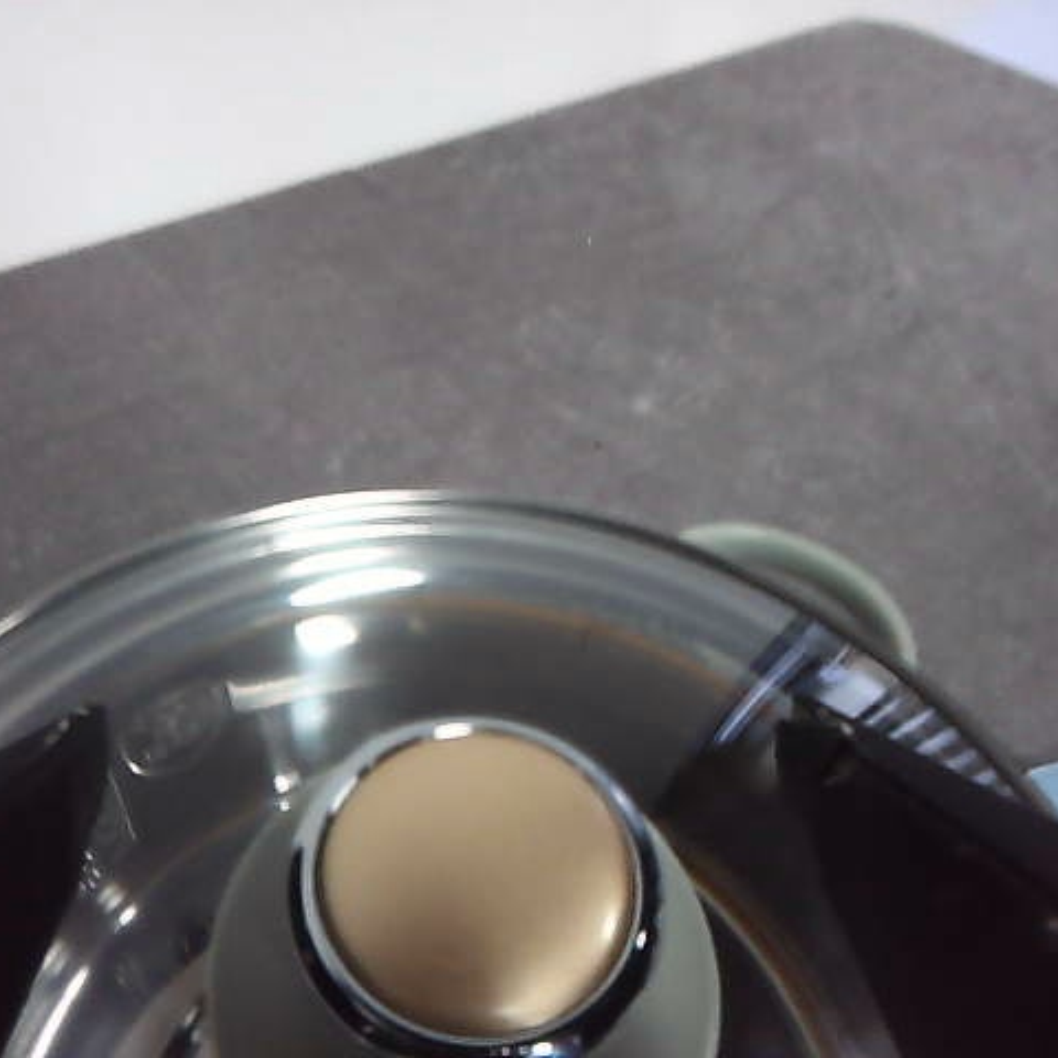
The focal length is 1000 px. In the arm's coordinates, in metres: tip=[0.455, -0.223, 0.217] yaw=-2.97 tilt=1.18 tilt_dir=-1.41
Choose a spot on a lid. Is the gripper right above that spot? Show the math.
Lid: at (263, 640)
Where the gripper would land: (447, 774)
Offset right in the picture ≈ -0.042 m
Offset up in the picture ≈ 0.074 m
Picture right, in the arm's axes = (cos(yaw), sin(yaw)) = (cos(-2.97), sin(-2.97)) = (-0.985, -0.171)
Picture up, in the arm's axes = (-sin(yaw), cos(yaw)) = (0.171, -0.985)
Move = offset right × picture right + offset up × picture up = -0.042 × (-0.985, -0.171) + 0.074 × (0.171, -0.985) = (0.054, -0.066) m
Target = tip + move = (0.455, -0.223) + (0.054, -0.066) = (0.509, -0.289) m
Length of the move = √(0.054² + (-0.066)²) = 0.085 m
Lined up (within 0.02 m)? 0.085 ≥ 0.02, so no
